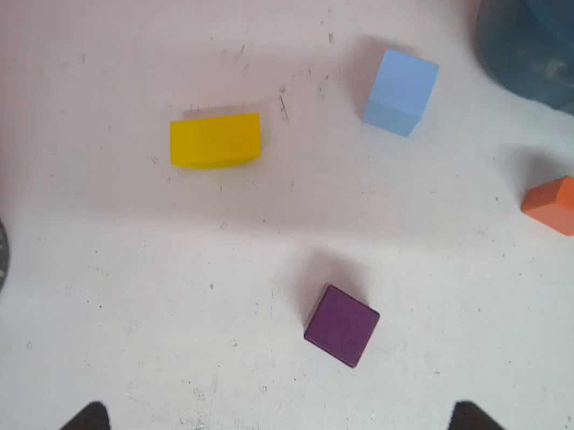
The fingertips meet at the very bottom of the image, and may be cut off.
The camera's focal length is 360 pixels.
camera range to the yellow cube at (213,142):
21.1 cm
horizontal and vertical gripper correction for the orange block at (562,203):
Right: 14.0 cm and up: 1.4 cm
the purple cube at (342,323) camera depth:
18.0 cm
fingers to the light blue cube at (404,84) forward along the gripper's pointing direction:
13.8 cm
